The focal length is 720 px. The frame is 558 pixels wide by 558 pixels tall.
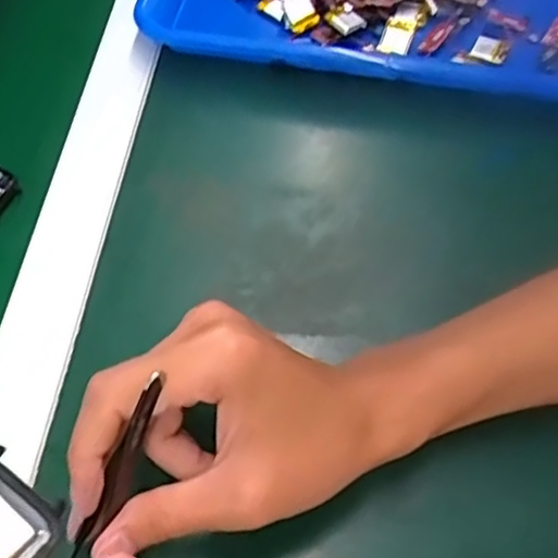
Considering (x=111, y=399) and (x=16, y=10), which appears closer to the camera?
(x=111, y=399)

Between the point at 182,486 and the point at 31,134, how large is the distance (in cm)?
49.2

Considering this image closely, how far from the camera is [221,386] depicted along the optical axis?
25.9 centimetres

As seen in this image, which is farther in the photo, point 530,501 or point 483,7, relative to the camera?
point 483,7

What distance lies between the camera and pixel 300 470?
0.895 feet

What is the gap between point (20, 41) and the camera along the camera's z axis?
2.023 ft

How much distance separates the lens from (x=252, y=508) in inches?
10.45

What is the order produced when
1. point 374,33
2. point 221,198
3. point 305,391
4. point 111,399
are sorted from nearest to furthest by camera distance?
point 111,399 < point 305,391 < point 221,198 < point 374,33

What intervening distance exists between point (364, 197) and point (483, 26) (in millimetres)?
160

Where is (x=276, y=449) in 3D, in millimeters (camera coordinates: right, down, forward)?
(-1, 65, 270)

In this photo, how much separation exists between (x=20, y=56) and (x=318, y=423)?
1.605 ft

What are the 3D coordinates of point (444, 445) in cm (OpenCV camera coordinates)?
(7.4, 7.6, 33.1)

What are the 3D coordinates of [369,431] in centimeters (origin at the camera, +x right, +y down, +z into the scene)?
(3.5, 6.1, 28.9)

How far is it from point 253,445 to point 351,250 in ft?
0.54

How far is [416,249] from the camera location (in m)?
0.42

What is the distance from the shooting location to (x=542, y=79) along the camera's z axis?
0.45 metres

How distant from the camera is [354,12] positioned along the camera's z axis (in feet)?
1.58

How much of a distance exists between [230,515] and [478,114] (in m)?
0.35

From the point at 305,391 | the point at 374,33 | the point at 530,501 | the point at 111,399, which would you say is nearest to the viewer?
the point at 111,399

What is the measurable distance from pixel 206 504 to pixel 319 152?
0.25 metres

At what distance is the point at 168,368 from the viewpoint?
253 mm

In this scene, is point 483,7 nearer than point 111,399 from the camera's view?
No

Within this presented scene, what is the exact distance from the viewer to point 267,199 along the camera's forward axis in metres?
0.43
